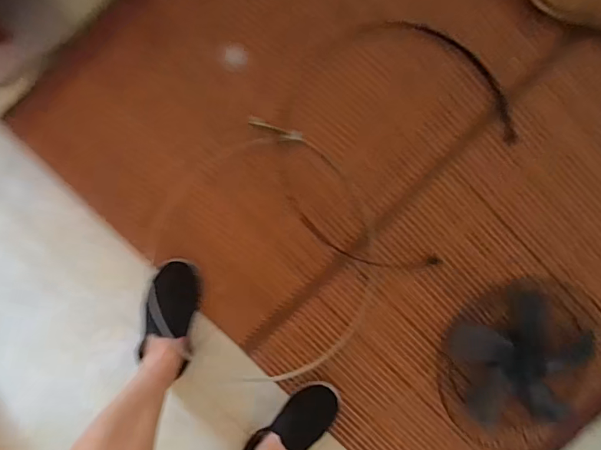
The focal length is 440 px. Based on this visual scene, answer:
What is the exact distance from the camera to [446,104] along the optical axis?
780 millimetres

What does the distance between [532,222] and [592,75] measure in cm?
28.1

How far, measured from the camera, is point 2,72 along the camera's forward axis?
734 mm

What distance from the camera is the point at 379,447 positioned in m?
0.864

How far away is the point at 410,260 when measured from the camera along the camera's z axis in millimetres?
830

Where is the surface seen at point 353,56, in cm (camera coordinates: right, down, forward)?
(9.2, -29.1, 76.4)

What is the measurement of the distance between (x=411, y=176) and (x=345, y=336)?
32.2cm

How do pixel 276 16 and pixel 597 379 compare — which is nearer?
pixel 276 16

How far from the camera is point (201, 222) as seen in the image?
80.1 centimetres

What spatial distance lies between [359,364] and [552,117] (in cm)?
58.5

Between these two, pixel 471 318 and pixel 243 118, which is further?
pixel 471 318

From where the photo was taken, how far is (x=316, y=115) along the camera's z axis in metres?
0.763

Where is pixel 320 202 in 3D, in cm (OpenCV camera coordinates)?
(3.6, -4.1, 79.9)

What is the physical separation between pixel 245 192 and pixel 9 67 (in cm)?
43.9

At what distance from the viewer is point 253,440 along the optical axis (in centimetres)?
83.5

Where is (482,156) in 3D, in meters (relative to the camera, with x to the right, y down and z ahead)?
(0.328, -0.123, 0.798)

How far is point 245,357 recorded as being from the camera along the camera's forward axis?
852mm

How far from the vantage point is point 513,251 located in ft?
2.762

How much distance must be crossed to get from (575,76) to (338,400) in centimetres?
73.5

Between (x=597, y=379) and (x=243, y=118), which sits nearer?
(x=243, y=118)

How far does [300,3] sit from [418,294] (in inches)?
22.33
